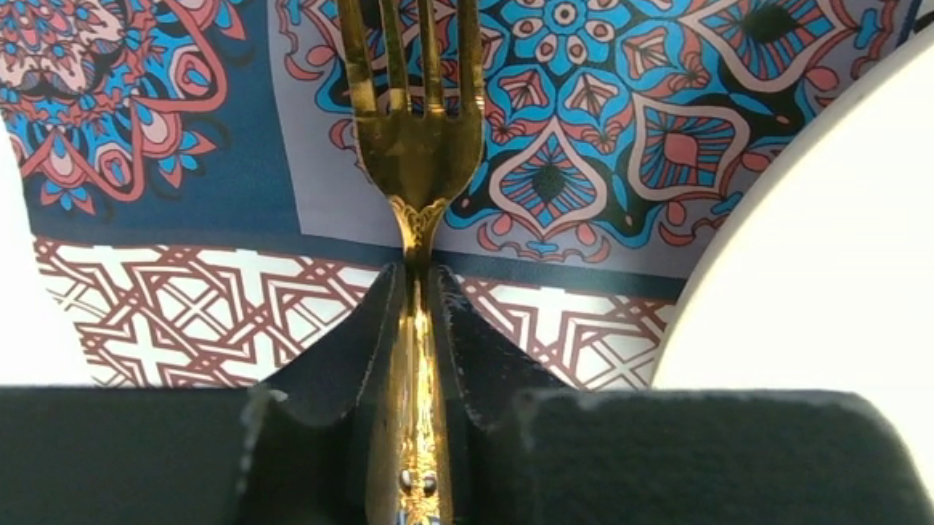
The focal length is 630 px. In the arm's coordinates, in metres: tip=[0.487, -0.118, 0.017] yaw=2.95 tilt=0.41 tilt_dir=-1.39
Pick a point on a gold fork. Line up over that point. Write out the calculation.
Gold fork: at (421, 150)
Going straight down, the gripper lands at: (417, 276)
Error right in the image ≈ 0.001 m
Error up in the image ≈ 0.035 m
Image right, in the arm's axes = (cos(yaw), sin(yaw)) = (cos(2.95), sin(2.95)) = (-0.982, 0.190)
Image up, in the arm's axes = (-sin(yaw), cos(yaw)) = (-0.190, -0.982)
Move = error right · image right + error up · image up = 0.001 · (-0.982, 0.190) + 0.035 · (-0.190, -0.982) = (-0.008, -0.034) m
Goal = tip + move = (0.487, -0.118) + (-0.008, -0.034) = (0.479, -0.152) m
Length of the move = √((-0.008)² + (-0.034)²) = 0.035 m
Already lined up (within 0.02 m)? 0.035 ≥ 0.02, so no
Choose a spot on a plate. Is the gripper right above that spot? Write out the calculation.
Plate: at (822, 259)
Going straight down, the gripper lands at: (417, 276)
Error right in the image ≈ 0.081 m
Error up in the image ≈ 0.020 m
Image right, in the arm's axes = (cos(yaw), sin(yaw)) = (cos(2.95), sin(2.95)) = (-0.982, 0.190)
Image up, in the arm's axes = (-sin(yaw), cos(yaw)) = (-0.190, -0.982)
Move = error right · image right + error up · image up = 0.081 · (-0.982, 0.190) + 0.020 · (-0.190, -0.982) = (-0.083, -0.004) m
Goal = tip + move = (0.487, -0.118) + (-0.083, -0.004) = (0.404, -0.122) m
Length of the move = √((-0.083)² + (-0.004)²) = 0.083 m
Lined up (within 0.02 m)? 0.083 ≥ 0.02, so no
